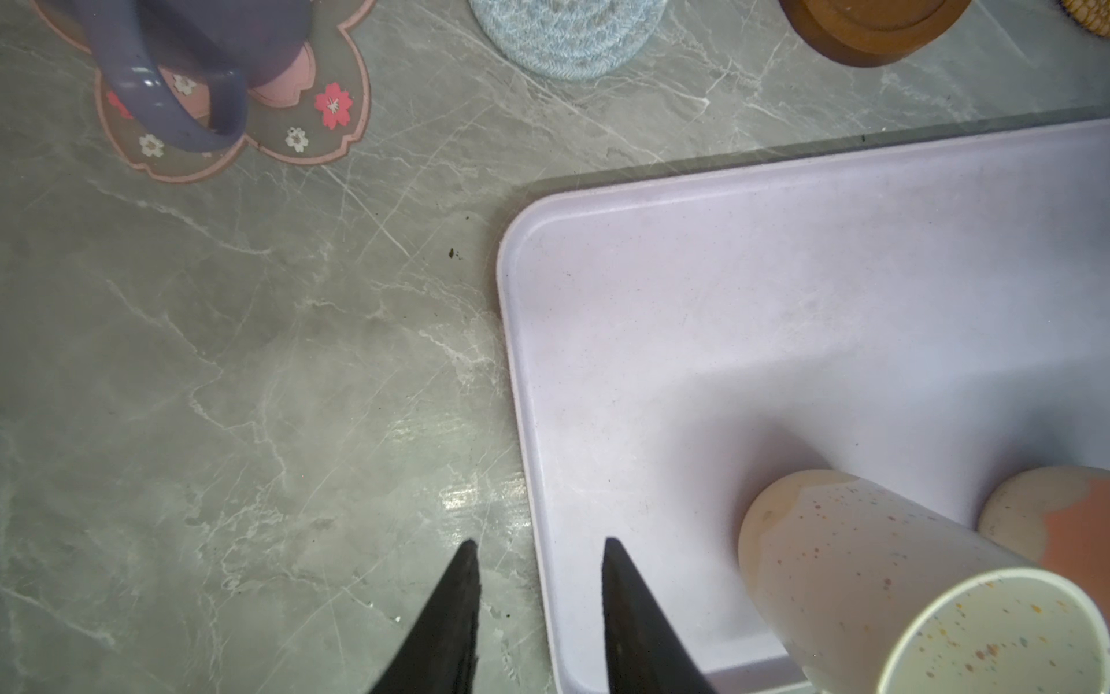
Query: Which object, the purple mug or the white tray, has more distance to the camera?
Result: the white tray
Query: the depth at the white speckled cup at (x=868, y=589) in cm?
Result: 14.2 cm
